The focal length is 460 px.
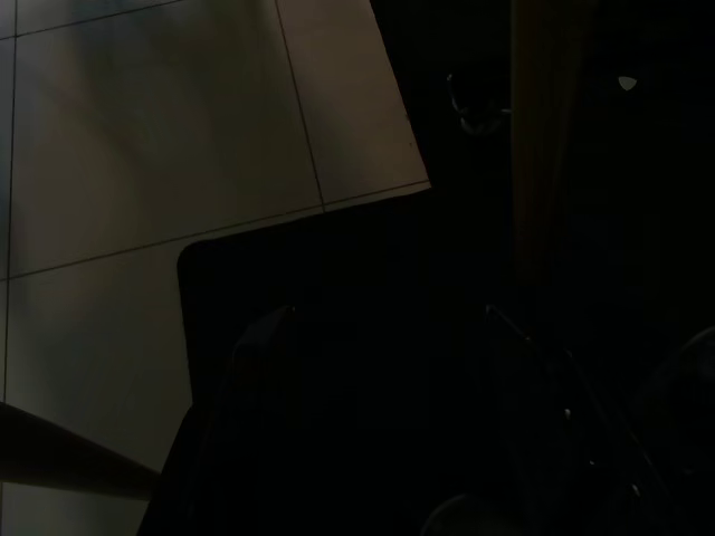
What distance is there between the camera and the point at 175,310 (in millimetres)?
801

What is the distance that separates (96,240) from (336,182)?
464 mm

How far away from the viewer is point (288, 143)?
0.884 meters

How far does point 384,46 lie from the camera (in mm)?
942

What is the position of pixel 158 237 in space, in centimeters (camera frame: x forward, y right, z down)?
(84.4, -37.0, -5.6)

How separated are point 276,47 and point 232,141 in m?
0.245

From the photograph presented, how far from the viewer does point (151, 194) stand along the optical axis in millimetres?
877

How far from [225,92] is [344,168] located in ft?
1.053

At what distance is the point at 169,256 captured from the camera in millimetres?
837

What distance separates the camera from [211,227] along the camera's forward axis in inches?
33.06

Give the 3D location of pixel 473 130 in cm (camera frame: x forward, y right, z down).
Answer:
(79.0, 20.0, -23.9)

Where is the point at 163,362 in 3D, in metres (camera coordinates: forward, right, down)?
(0.771, -0.329, 0.160)

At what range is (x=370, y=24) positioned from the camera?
0.970m

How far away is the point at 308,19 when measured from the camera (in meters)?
0.993

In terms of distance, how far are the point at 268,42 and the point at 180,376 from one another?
709 millimetres

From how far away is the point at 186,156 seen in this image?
0.897m

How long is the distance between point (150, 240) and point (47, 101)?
0.449 metres

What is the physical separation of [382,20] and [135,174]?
60.0cm
